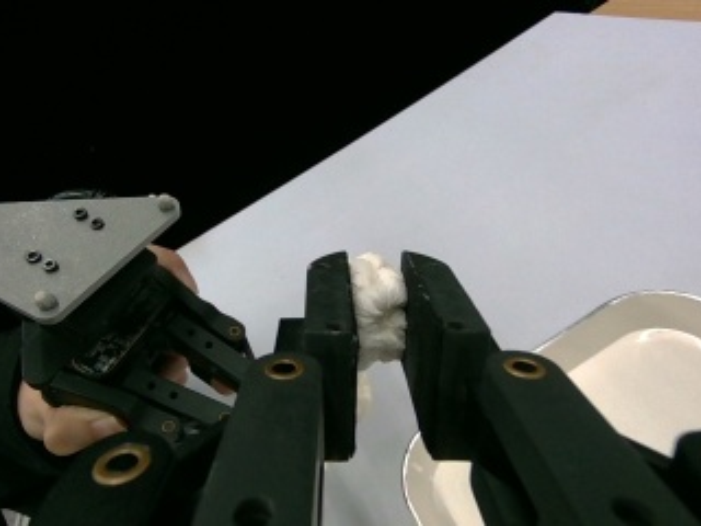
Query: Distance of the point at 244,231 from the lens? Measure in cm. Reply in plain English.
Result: The camera is 45.8 cm from the point at 244,231.
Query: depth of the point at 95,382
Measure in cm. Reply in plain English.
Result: Around 18.5 cm.
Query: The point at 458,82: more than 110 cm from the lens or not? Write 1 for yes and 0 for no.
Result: 0
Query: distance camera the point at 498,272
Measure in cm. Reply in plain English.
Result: The depth is 28.7 cm.
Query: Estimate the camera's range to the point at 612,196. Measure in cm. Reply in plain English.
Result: I'd say 29.3 cm.
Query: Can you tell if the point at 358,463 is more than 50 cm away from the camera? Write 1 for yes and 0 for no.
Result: 0
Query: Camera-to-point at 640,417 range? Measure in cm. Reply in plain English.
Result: I'd estimate 19.6 cm.
